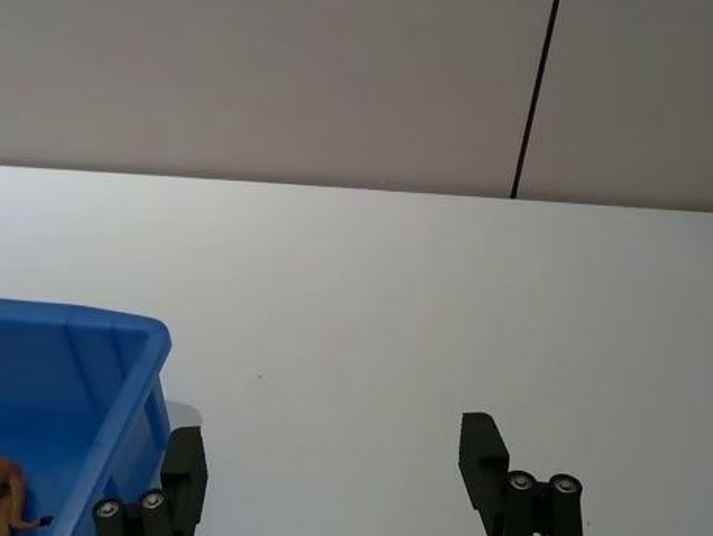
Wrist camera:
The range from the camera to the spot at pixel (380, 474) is 312mm.
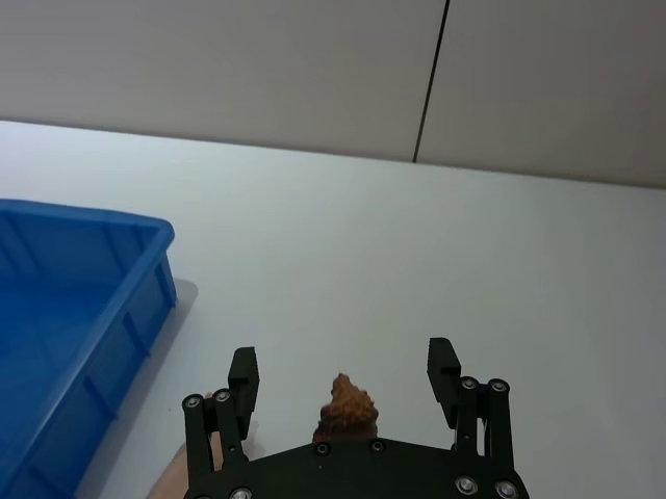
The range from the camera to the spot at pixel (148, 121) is 526mm.
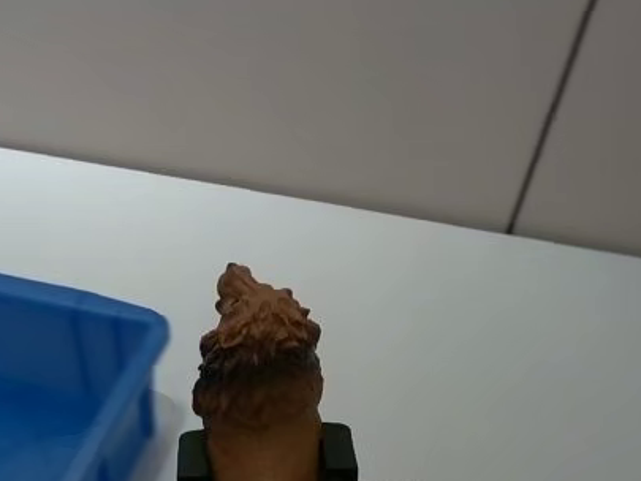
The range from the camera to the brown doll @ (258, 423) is 154mm.
